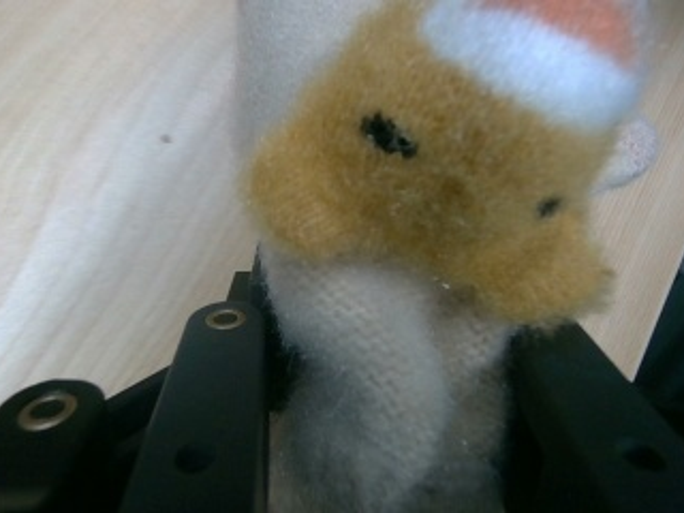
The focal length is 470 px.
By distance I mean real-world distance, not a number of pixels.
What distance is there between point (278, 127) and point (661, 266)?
0.235 m

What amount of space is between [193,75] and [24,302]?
119 millimetres

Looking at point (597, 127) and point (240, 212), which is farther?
point (240, 212)

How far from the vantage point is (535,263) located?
68 mm

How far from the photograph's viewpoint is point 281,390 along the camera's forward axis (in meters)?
0.082

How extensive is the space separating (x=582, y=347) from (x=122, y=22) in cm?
22.6

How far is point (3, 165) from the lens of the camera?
0.596 feet

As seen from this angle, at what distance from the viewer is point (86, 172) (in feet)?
0.616

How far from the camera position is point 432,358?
0.238ft

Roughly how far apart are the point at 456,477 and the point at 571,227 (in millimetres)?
43

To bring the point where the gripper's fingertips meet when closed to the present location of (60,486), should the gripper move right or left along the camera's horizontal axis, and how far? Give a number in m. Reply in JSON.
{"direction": "left", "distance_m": 0.031}

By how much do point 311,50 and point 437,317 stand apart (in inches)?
1.75

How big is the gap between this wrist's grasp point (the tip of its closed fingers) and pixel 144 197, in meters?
0.119

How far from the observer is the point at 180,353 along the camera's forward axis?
69mm

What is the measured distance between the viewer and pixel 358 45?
6.2 centimetres

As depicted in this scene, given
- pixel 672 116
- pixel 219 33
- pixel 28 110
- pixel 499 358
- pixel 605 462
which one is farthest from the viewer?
pixel 672 116

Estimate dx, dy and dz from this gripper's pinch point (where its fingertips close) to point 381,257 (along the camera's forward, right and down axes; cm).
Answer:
(-3.8, 0.6, 0.5)

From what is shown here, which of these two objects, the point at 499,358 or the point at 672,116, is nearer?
the point at 499,358

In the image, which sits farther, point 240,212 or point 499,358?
point 240,212

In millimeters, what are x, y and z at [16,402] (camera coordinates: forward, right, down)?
(59, -43, 19)

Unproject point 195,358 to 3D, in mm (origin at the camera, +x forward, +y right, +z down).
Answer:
(68, -22, 15)

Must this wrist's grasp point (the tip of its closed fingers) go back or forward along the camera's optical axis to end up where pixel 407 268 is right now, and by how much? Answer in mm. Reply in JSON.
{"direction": "back", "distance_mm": 38}

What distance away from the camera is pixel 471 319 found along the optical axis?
0.239ft

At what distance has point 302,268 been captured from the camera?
70 mm

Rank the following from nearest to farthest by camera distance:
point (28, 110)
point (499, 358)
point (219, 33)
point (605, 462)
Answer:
point (605, 462) → point (499, 358) → point (28, 110) → point (219, 33)

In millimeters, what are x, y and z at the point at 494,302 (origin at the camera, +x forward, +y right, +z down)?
(70, 23, 7)

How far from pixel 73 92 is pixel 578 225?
207mm
